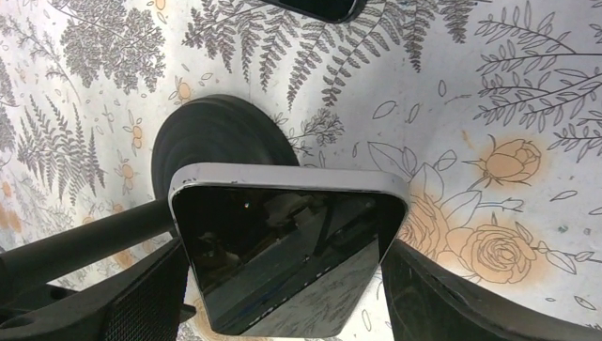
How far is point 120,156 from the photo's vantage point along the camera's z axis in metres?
0.30

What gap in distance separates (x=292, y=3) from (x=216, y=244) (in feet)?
0.38

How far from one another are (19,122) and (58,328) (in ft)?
1.33

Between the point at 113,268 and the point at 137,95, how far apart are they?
16.9 cm

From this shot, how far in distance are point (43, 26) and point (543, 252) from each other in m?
0.37

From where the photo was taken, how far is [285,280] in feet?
0.52

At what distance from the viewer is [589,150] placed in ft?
0.48

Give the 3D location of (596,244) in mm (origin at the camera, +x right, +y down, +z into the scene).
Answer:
(109, 27, 150)

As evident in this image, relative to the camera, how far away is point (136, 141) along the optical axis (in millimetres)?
289

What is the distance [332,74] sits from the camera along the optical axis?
193mm

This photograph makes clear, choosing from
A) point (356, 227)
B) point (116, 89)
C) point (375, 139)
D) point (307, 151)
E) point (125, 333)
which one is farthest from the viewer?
point (116, 89)

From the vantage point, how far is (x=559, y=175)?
0.498 ft

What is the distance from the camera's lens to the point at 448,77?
0.543ft

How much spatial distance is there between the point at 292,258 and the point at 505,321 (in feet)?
0.28

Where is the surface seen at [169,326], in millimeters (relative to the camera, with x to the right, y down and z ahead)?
(-39, 47, 117)

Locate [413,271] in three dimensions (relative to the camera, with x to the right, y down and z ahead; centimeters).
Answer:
(3.1, 2.8, 11.2)

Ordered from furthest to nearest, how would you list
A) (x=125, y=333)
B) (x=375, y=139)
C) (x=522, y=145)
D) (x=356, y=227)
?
(x=375, y=139)
(x=522, y=145)
(x=356, y=227)
(x=125, y=333)

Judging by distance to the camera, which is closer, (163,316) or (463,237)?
(163,316)

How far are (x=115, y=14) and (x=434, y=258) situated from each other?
9.72 inches

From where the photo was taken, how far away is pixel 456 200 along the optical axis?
0.17 m

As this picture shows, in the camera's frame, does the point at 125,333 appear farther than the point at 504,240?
No

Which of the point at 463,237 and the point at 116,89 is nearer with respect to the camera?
the point at 463,237

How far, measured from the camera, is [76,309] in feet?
0.26
